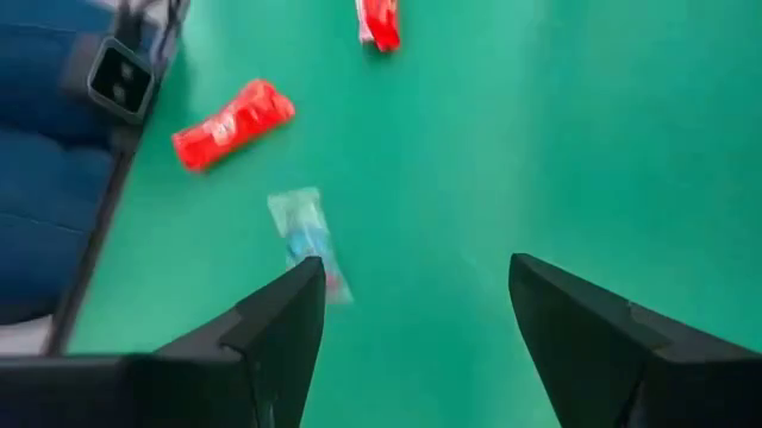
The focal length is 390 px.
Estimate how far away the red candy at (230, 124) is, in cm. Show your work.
Actual size ≈ 8.3 cm
Endpoints: (177, 155), (280, 95)
Size in the image = √((280 - 177)² + (155 - 95)²) = 119 px
Distance = focal length · actual size / size in the image = 390 · 8.3 / 119 = 27.2 cm
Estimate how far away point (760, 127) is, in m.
0.229
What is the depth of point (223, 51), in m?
0.307
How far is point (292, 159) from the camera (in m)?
0.273
